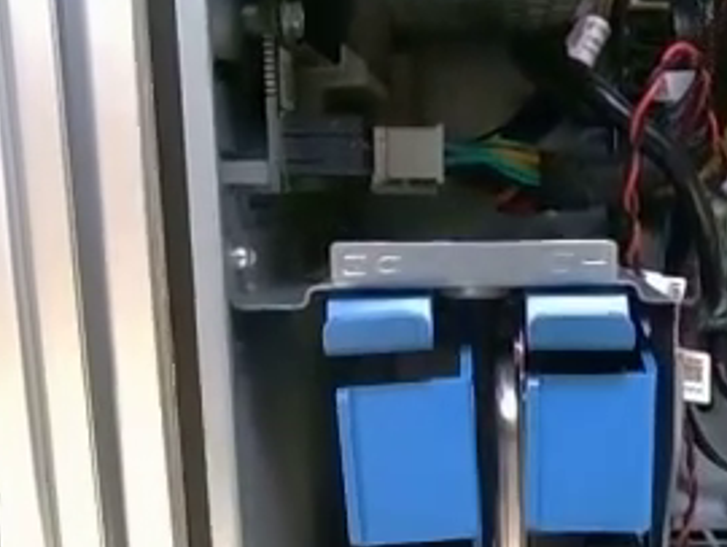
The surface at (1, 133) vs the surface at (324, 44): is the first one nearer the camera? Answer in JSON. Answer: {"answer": false}
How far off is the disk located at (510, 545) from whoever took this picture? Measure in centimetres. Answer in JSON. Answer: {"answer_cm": 17.5}
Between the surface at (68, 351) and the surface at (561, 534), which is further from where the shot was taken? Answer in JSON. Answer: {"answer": "surface at (68, 351)"}
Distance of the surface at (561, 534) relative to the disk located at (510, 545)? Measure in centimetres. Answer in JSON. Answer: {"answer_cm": 0.9}
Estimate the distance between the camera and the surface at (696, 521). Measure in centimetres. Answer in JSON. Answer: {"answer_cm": 30.2}
